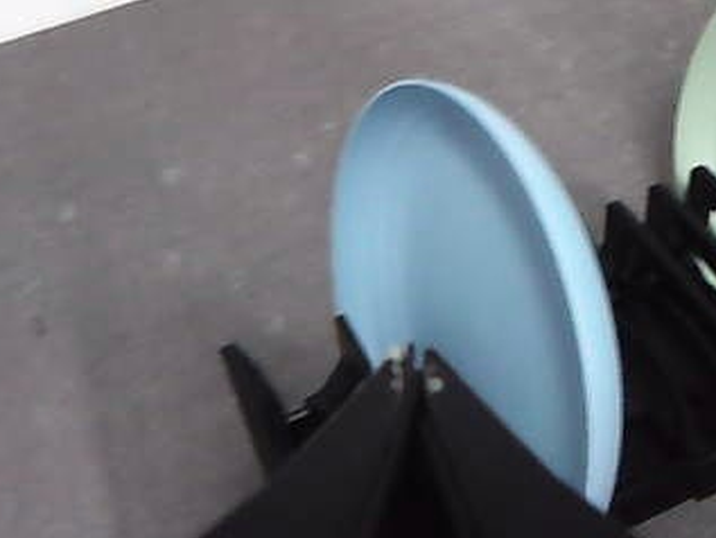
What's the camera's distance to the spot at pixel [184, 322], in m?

Around 0.566 m.

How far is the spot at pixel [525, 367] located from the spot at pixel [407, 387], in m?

Around 0.285 m.

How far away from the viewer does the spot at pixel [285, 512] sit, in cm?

Around 9.2 cm.

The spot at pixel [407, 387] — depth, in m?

Around 0.119 m.

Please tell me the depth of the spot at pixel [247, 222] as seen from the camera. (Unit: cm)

Around 60.7 cm.

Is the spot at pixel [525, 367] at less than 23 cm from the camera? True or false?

False.

